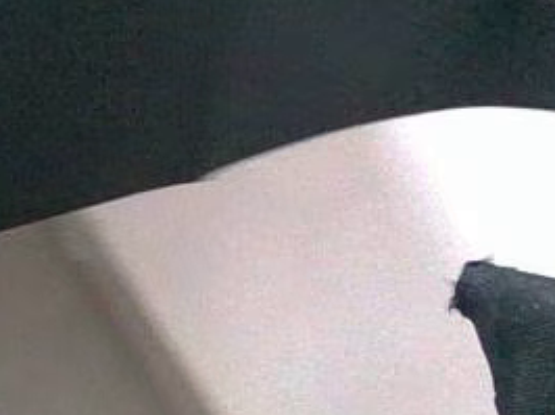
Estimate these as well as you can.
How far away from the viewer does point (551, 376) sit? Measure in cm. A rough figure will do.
Depth: 9 cm.

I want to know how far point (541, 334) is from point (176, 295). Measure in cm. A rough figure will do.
My estimate is 73 cm.

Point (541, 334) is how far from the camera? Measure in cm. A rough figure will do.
Point (541, 334) sits about 9 cm away.

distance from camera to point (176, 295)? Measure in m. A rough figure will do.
0.81 m or so.

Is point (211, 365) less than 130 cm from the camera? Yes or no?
Yes.

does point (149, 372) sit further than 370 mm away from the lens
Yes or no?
Yes.

